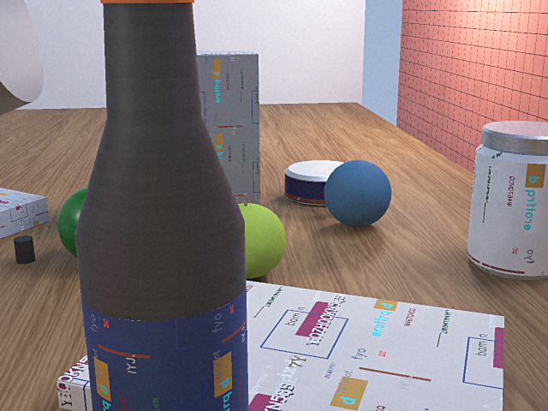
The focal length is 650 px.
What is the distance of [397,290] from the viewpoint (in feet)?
1.654

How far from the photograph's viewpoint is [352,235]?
2.048 feet

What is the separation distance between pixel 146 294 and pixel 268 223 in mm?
300

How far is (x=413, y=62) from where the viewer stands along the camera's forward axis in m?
1.388

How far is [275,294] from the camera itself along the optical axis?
45.9 cm

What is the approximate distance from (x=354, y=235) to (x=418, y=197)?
0.157 meters

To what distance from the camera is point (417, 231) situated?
63.5cm

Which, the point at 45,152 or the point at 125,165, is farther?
the point at 45,152

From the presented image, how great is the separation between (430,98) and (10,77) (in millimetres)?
1155

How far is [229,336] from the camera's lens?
227mm

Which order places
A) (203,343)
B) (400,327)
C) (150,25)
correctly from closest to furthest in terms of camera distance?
(150,25) < (203,343) < (400,327)

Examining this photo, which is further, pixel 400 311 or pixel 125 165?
pixel 400 311

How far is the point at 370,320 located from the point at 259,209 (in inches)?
5.54

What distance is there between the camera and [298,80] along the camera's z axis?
145.0 cm

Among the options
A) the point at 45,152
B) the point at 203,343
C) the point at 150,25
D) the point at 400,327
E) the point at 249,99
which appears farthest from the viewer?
the point at 45,152

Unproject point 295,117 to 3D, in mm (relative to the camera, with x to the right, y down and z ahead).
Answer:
(43, -174, 1279)

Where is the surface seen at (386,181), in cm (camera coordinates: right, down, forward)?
(10.9, -2.3, 62.6)

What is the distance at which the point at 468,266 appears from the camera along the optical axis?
1.803 ft

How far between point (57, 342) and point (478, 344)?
0.269 meters

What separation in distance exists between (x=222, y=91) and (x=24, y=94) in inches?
15.32

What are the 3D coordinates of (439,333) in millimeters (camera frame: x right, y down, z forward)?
(103, 80, 403)

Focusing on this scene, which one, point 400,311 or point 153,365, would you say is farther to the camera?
point 400,311

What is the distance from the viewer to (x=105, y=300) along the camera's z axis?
21.3cm
